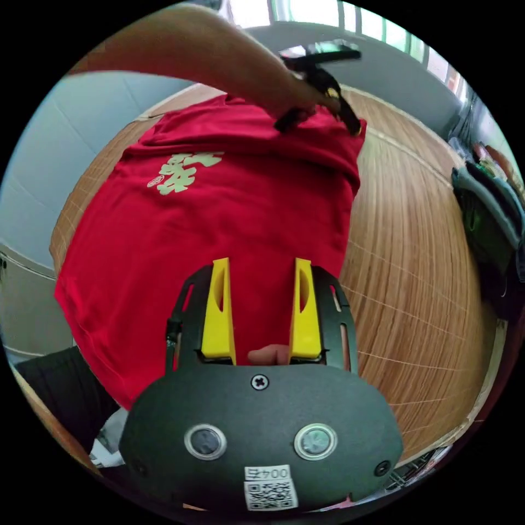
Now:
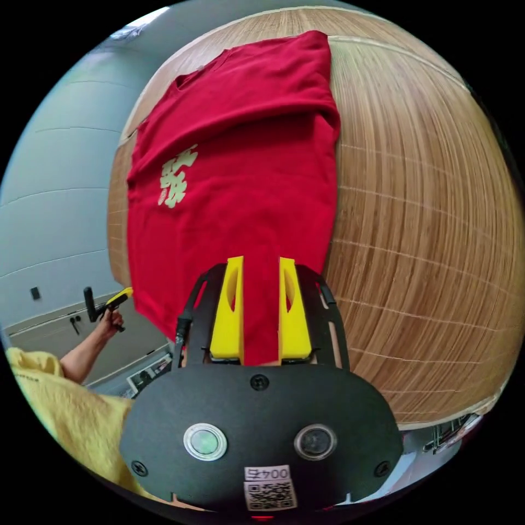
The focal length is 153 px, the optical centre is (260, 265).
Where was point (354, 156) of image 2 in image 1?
moved
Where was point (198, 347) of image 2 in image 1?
on the gripper
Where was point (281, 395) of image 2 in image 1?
on the gripper
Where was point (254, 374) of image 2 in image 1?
on the gripper
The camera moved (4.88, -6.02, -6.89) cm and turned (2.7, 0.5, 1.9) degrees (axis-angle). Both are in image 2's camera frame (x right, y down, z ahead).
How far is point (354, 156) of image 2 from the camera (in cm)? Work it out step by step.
Same point in image 1: it moved, so can't triangulate
Depth by eye ≈ 11.6 cm
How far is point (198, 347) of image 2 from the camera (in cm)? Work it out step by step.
Same point in image 1: it moves with the camera, so can't triangulate
Depth by eye ≈ 6.1 cm
